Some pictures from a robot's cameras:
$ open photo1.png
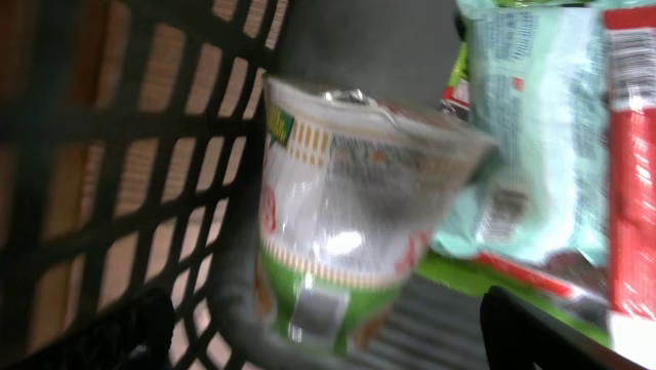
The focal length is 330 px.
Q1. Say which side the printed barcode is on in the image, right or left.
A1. right

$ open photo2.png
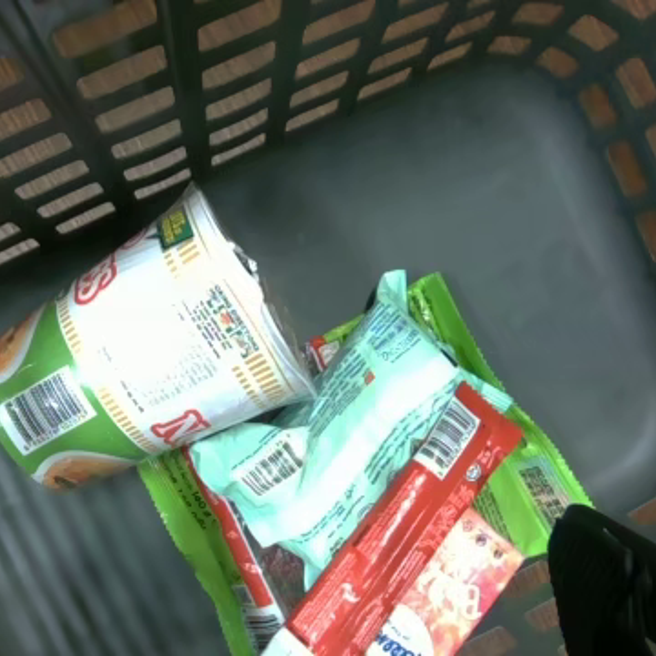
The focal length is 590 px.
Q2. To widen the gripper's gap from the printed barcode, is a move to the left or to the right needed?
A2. right

